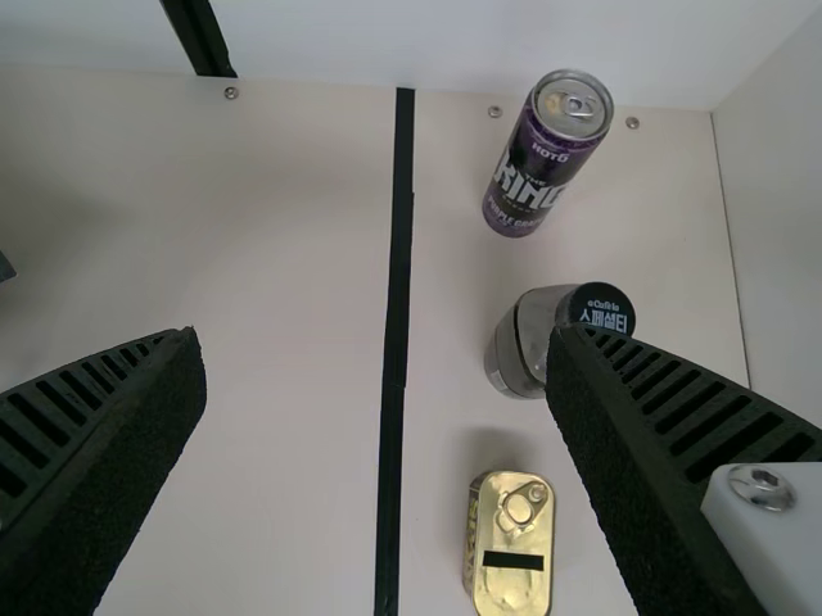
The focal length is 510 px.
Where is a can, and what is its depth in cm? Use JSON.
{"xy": [567, 114], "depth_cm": 32.2}
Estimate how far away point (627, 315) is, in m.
0.273
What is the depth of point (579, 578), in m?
0.387
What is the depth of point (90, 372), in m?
0.091
